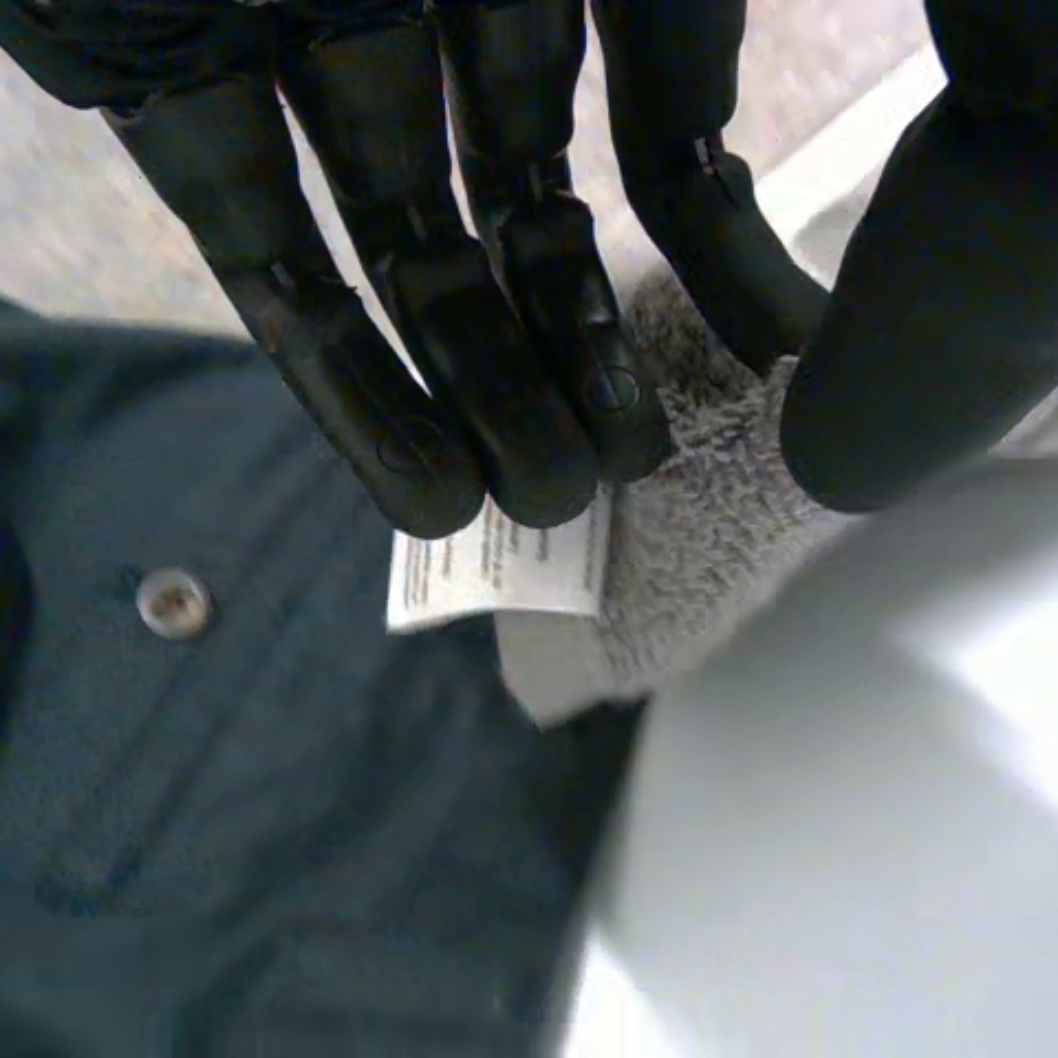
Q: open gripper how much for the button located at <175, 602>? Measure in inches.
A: 0.6 inches
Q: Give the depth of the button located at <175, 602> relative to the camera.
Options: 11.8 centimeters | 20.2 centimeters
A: 20.2 centimeters
